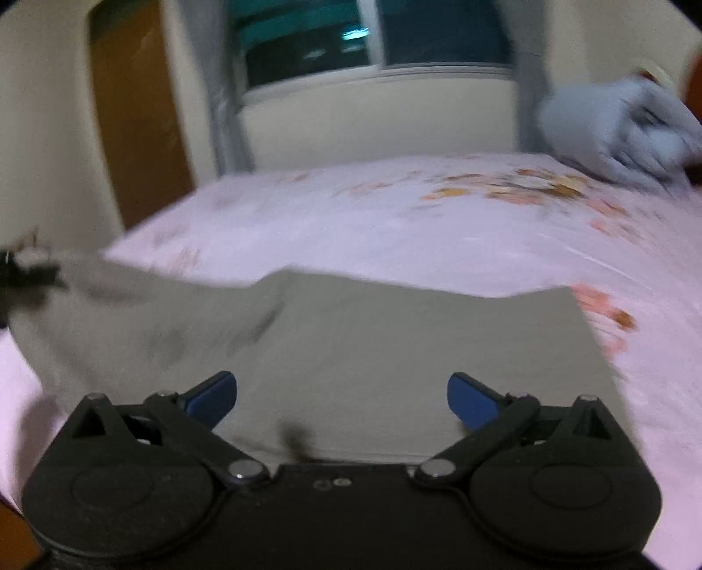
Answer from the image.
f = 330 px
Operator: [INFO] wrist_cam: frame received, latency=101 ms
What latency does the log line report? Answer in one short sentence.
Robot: The reported latency is 101 ms.
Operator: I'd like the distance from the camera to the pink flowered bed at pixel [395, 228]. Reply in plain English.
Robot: Around 49.8 centimeters.
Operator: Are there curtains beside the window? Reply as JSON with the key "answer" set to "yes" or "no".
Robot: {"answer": "yes"}
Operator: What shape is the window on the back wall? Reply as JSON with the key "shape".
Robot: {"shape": "rectangle"}
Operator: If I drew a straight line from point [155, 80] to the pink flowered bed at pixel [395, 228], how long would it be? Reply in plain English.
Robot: That's roughly 210.0 centimeters.
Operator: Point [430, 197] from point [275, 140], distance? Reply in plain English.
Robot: Approximately 138.8 centimeters.
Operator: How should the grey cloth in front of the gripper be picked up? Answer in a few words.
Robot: Pinch an edge and lift gently.
